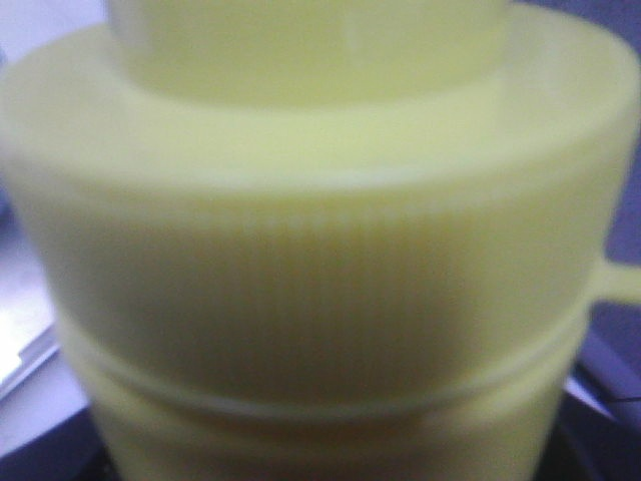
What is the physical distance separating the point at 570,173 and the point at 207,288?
21.5 centimetres

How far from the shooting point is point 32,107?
0.810 feet

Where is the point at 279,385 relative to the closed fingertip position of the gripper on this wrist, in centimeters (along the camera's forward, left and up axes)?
(1.5, 1.3, -1.0)

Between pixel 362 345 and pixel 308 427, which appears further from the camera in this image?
pixel 362 345

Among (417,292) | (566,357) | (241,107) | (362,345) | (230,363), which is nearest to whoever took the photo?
(230,363)

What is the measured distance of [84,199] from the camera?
0.663 ft

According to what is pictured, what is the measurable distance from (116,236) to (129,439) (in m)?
0.06

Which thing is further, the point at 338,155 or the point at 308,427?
the point at 338,155

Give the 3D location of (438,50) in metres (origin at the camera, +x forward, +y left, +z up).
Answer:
(0.262, -0.064, 0.094)

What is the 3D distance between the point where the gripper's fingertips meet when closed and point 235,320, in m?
0.04

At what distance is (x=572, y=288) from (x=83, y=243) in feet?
0.77

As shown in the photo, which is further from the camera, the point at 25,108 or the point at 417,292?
the point at 25,108

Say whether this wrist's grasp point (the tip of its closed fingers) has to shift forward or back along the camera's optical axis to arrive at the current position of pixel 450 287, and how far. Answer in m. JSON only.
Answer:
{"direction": "forward", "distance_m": 0.058}

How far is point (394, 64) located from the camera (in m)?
0.25

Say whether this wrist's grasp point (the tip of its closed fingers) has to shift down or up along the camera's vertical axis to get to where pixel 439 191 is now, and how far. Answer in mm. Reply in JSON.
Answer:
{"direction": "up", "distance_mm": 47}

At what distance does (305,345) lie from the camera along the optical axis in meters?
0.11

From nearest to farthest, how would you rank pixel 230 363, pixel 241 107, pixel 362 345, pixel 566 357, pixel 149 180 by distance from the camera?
pixel 230 363 < pixel 362 345 < pixel 149 180 < pixel 241 107 < pixel 566 357

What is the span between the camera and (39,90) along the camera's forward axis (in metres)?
0.26

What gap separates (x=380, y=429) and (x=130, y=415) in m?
0.04

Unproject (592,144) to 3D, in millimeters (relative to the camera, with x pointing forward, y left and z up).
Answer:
(259, -143, 44)

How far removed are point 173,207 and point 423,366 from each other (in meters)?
0.06

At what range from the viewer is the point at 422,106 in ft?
0.81

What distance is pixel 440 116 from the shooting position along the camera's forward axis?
0.24 metres

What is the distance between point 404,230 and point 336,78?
0.373 feet

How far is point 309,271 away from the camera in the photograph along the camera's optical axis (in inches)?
4.27

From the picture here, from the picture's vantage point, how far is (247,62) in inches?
9.39

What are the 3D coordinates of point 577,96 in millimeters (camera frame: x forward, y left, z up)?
(274, -143, 73)
